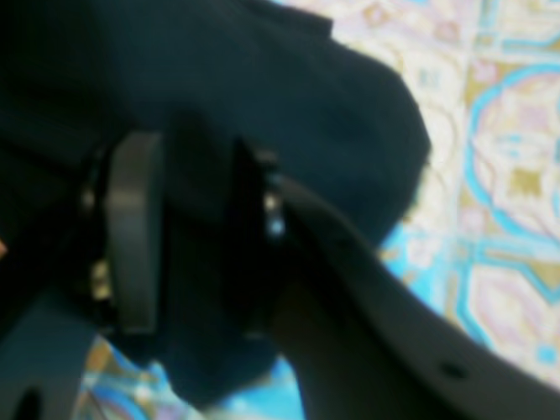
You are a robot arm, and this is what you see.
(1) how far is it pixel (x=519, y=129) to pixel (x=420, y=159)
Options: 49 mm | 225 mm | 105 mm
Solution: 49 mm
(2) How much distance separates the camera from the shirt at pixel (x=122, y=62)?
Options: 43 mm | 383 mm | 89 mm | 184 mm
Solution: 184 mm
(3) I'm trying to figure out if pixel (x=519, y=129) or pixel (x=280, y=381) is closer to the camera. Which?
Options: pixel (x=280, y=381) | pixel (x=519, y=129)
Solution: pixel (x=280, y=381)
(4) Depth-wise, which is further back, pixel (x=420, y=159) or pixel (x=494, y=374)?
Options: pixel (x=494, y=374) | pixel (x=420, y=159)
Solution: pixel (x=420, y=159)
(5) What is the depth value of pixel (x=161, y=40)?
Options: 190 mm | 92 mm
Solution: 190 mm
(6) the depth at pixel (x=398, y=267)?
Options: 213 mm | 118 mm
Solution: 213 mm
